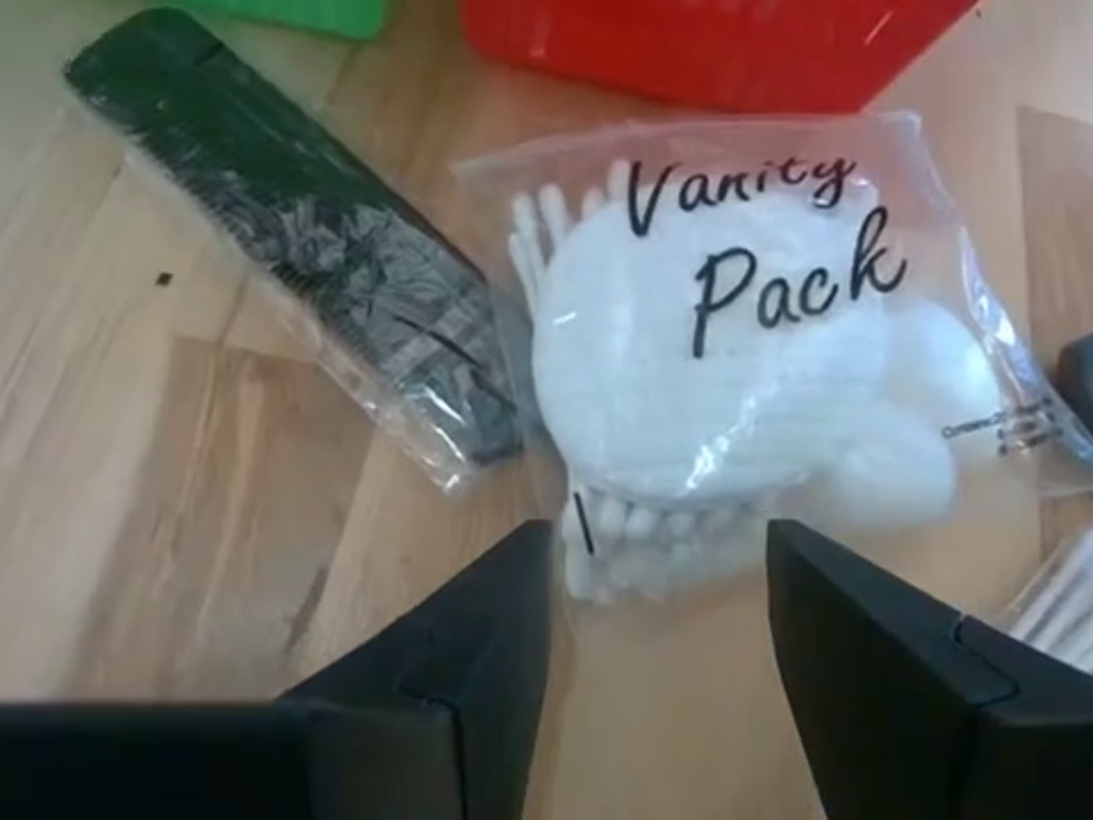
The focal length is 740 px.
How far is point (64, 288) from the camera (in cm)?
13.6
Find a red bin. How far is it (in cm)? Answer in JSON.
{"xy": [738, 55], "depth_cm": 15.1}
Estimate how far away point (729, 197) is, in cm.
13.0
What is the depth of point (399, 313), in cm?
14.1
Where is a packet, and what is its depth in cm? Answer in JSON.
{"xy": [784, 365], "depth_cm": 11.5}
